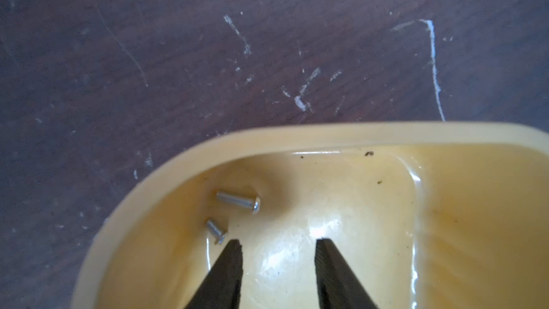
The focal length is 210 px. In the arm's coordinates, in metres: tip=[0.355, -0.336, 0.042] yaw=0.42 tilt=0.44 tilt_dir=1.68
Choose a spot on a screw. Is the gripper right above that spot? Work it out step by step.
Screw: at (250, 203)
Going straight down, the gripper lands at: (269, 222)
Offset right in the picture ~ -0.011 m
Offset up in the picture ~ 0.012 m
Picture right, in the arm's axes = (cos(yaw), sin(yaw)) = (cos(0.42), sin(0.42)) = (0.913, 0.408)
Picture up, in the arm's axes = (-sin(yaw), cos(yaw)) = (-0.408, 0.913)
Move = offset right * picture right + offset up * picture up = -0.011 * (0.913, 0.408) + 0.012 * (-0.408, 0.913) = (-0.015, 0.006) m
New position = tip + move = (0.355, -0.336) + (-0.015, 0.006) = (0.340, -0.330) m
Length of the move = sqrt((-0.015)**2 + 0.006**2) = 0.016 m
Lined up (within 0.02 m)? 0.016 < 0.02, so yes
